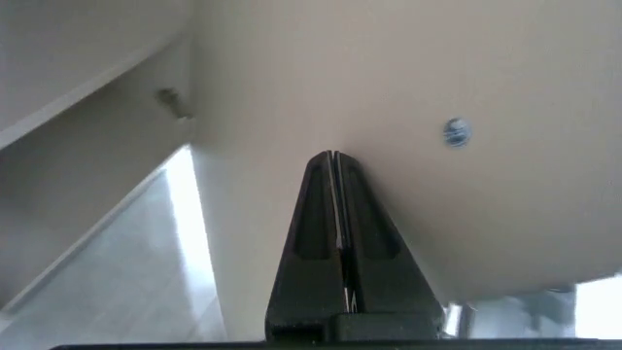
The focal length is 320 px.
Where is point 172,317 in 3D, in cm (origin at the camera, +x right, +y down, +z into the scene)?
(-26.8, 27.0, 61.2)

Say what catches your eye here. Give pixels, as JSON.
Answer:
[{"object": "pale panel", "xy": [487, 67]}]

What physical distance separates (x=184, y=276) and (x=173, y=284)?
0.024 metres

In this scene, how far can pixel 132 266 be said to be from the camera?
61.3cm

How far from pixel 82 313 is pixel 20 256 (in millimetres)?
156

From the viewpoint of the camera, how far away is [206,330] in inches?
25.03

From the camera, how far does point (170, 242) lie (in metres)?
0.659

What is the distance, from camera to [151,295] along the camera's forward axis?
605 mm

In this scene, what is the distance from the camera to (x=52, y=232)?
496 millimetres

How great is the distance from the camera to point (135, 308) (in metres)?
0.586

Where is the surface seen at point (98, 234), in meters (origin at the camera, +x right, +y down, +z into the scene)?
(-0.417, 0.109, 0.616)

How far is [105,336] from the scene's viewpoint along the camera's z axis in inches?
21.96

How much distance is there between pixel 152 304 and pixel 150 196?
0.729 feet

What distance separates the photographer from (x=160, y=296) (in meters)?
0.610

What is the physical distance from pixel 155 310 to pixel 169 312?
26 millimetres
